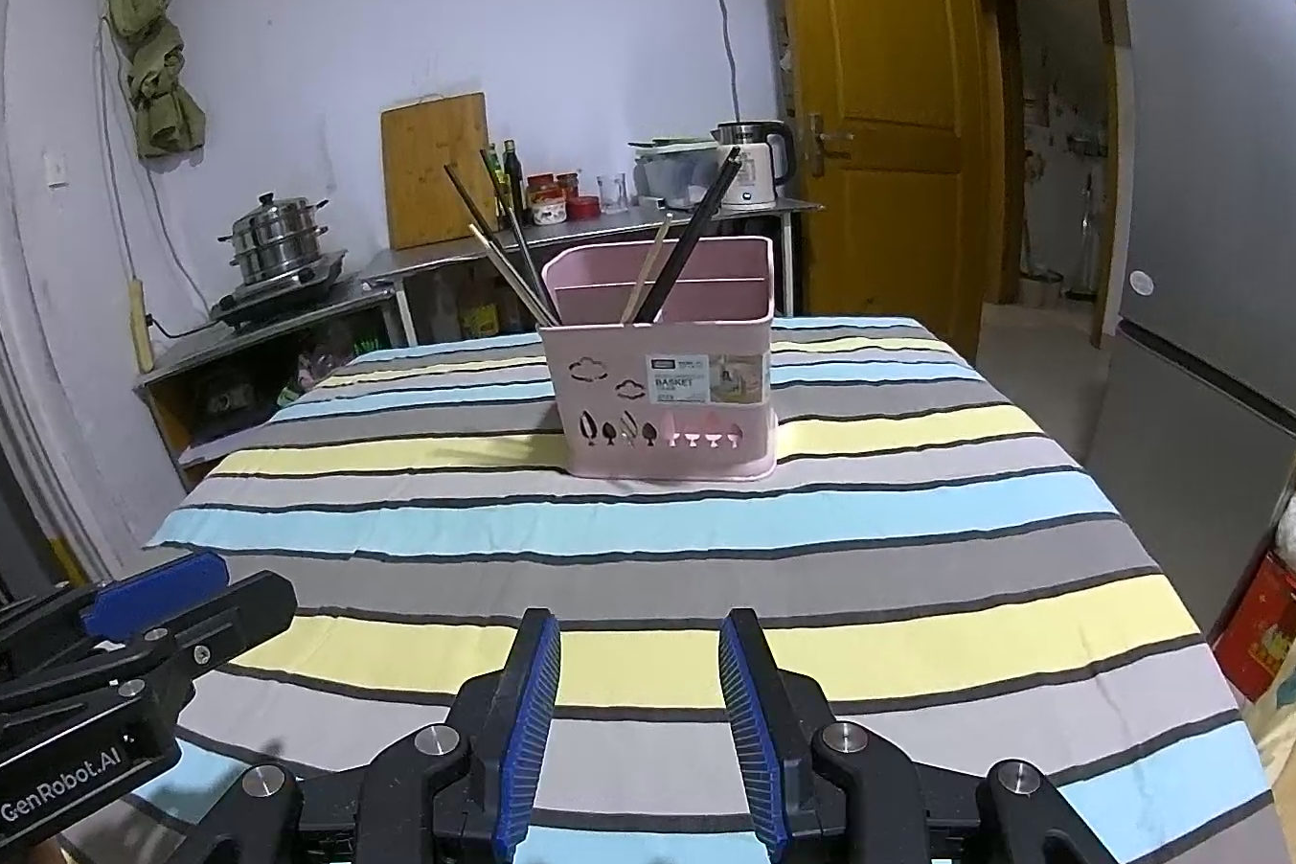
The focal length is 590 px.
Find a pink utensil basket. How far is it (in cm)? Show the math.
Location: (673, 397)
Edge pixels: (547, 361), (770, 357)
Span in pixels = √((770 − 547)² + (361 − 357)²) = 223 px
True span ≈ 13.9 cm
Distance = focal length × true span / span in pixels = 590 × 13.9 / 223 = 36.8 cm
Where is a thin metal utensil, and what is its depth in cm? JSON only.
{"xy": [705, 211], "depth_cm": 28.5}
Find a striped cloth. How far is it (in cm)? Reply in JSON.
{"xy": [923, 557], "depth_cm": 28.9}
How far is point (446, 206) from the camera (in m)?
1.509
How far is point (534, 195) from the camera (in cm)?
156.5
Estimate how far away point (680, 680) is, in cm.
25.0
